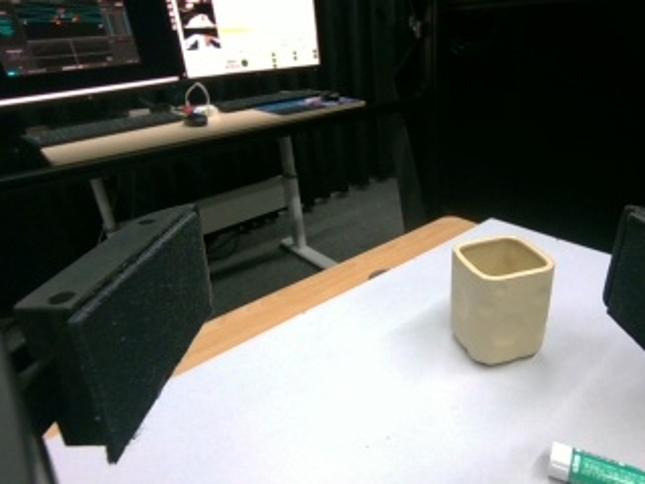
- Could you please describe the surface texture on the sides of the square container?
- Smooth with shallow dimples
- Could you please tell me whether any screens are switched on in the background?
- Yes, there are lit screens in the background.
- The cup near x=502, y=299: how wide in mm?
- Probably around 95 mm.
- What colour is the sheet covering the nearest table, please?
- White
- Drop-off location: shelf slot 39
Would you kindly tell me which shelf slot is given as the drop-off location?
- Slot 39
